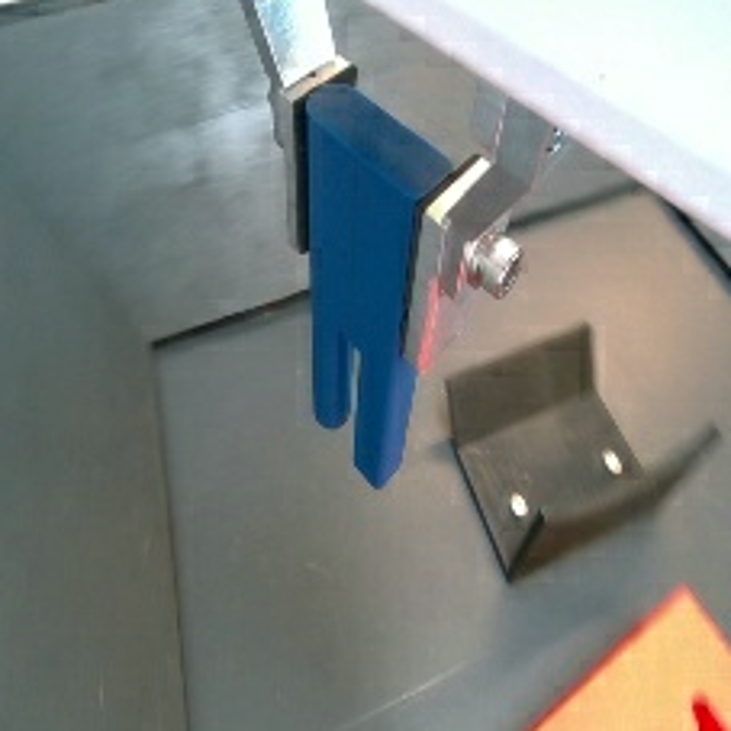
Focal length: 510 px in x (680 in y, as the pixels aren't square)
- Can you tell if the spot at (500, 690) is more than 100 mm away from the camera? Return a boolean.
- true
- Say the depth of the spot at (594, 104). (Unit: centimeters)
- Roughly 7.0 cm.
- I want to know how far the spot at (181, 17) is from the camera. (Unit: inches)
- Roughly 15.0 in from the viewpoint.
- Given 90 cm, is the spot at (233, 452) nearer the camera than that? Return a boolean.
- true
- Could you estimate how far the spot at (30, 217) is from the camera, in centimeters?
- Somewhere near 35.9 cm.
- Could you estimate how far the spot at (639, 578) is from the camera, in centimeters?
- Close to 33.6 cm.
